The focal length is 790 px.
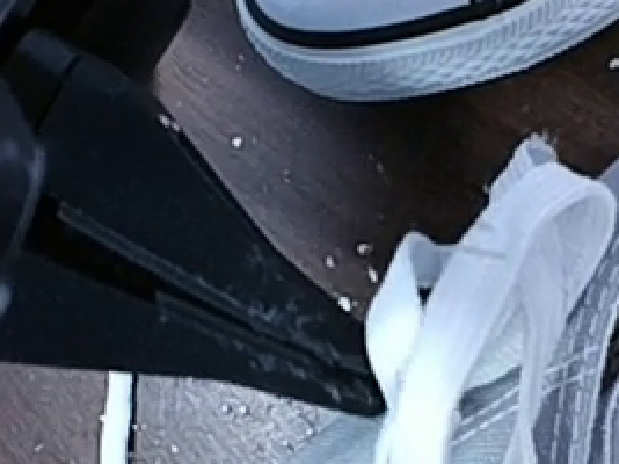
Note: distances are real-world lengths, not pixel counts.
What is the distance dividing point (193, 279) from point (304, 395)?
32 millimetres

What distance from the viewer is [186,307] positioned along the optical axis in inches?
4.93

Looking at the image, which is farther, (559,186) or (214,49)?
(214,49)

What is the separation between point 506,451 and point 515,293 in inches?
1.05

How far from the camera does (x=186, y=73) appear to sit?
247 mm

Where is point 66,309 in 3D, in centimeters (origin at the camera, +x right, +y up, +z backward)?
(-3.7, -1.1, -11.6)

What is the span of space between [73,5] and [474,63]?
0.09 metres

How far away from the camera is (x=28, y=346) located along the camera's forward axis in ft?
0.38

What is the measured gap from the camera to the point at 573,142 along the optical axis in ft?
0.58

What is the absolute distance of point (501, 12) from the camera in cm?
16.1

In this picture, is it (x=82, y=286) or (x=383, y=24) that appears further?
(x=383, y=24)

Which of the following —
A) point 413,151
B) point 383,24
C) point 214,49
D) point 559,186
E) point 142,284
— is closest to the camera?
point 559,186

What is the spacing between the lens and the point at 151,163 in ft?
0.38

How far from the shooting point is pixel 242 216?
12.6 cm

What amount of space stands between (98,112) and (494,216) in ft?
0.19

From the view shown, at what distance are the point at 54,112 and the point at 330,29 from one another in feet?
0.27

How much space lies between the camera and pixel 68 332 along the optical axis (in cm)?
11.8

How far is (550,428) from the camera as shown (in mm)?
106

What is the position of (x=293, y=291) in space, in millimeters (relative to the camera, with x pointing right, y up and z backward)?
(-3, -10, -131)

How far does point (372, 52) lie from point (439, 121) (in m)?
0.04

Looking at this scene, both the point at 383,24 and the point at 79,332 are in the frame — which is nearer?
the point at 79,332

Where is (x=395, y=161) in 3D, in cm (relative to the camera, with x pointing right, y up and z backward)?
(2.2, 1.8, -20.1)

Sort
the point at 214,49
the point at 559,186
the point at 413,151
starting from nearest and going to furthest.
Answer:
1. the point at 559,186
2. the point at 413,151
3. the point at 214,49
